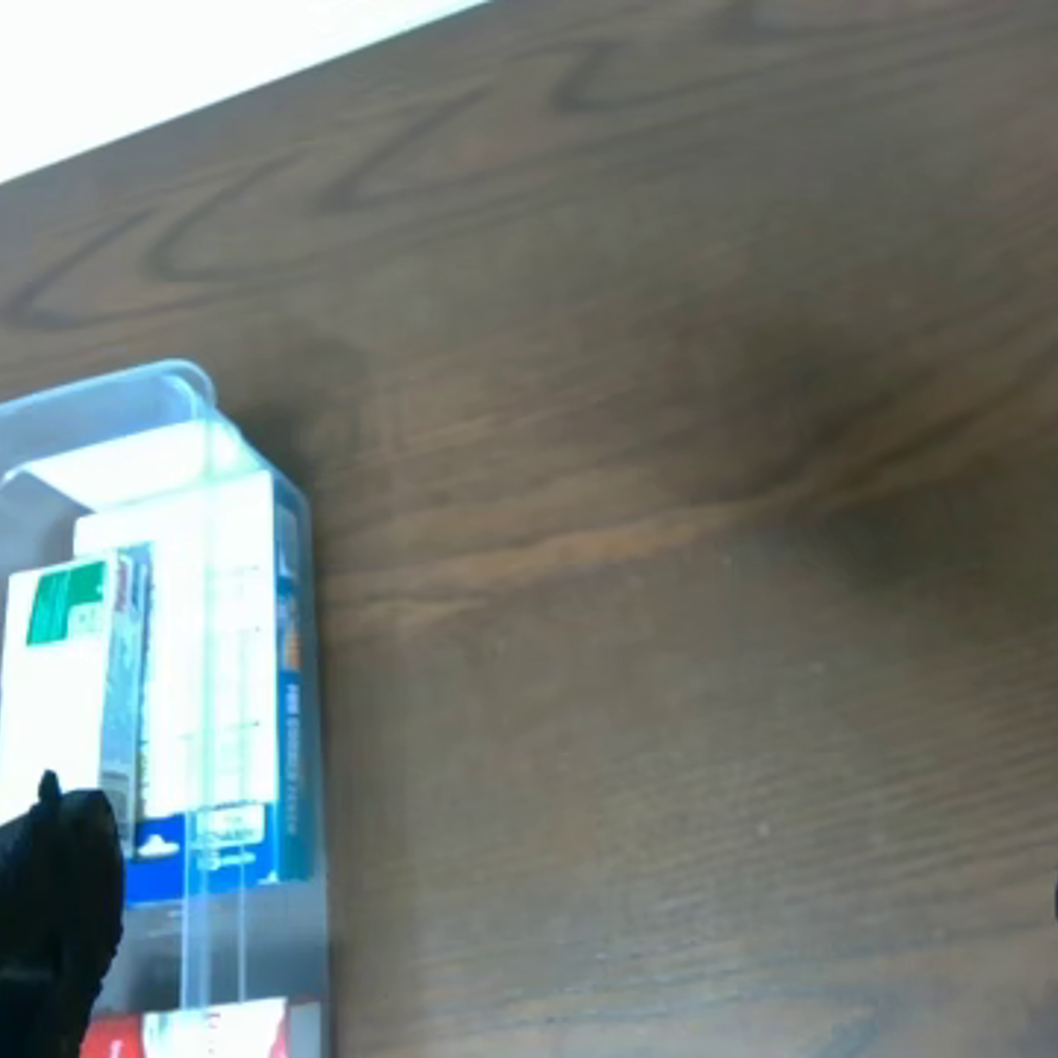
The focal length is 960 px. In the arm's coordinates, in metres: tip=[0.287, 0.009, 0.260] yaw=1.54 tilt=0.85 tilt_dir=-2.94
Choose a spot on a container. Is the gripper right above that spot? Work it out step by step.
Container: pixel (110, 442)
Going straight down, the gripper lands at: (780, 910)
Error right in the image: about -0.256 m
Error up in the image: about 0.176 m
Image right, in the arm's axes = (cos(yaw), sin(yaw)) = (cos(1.54), sin(1.54)) = (0.031, 1.000)
Image up, in the arm's axes = (-sin(yaw), cos(yaw)) = (-1.000, 0.031)
Move = error right * image right + error up * image up = -0.256 * (0.031, 1.000) + 0.176 * (-1.000, 0.031) = (-0.184, -0.251) m
Goal = tip + move = (0.287, 0.009) + (-0.184, -0.251) = (0.103, -0.242) m
Distance to move = sqrt((-0.184)^2 + (-0.251)^2) = 0.311 m
Lined up (within 0.02 m)? 0.311 >= 0.02, so no
